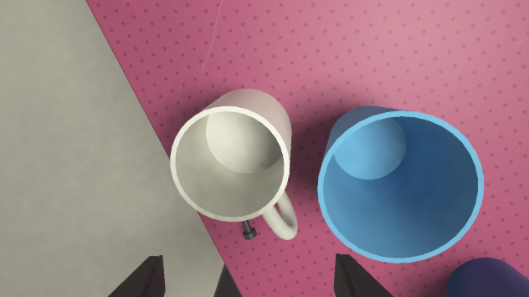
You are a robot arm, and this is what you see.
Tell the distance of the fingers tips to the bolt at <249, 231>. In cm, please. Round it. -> 17 cm from the fingertips.
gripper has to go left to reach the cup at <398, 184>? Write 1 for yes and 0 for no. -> 0
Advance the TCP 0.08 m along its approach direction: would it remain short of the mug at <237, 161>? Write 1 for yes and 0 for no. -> 1
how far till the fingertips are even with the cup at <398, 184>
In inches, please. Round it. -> About 5 in, forward only.
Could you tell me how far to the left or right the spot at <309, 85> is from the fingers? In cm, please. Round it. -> Around 5 cm to the right.
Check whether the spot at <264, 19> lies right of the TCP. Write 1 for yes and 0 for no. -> 1
